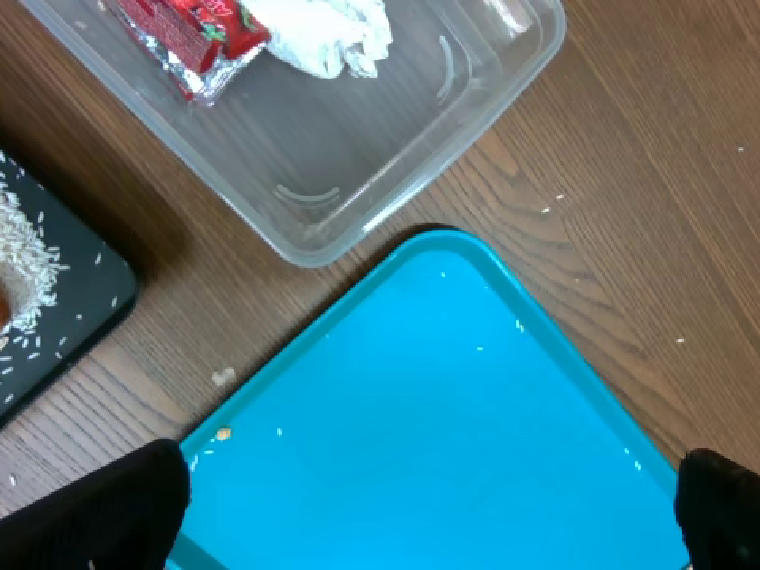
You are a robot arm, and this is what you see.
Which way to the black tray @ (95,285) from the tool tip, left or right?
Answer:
left
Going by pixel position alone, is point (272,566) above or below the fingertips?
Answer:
below
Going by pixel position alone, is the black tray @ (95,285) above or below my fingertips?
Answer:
above
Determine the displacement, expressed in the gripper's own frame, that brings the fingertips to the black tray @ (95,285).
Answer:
left by 19.8 cm, down by 5.8 cm and forward by 19.7 cm
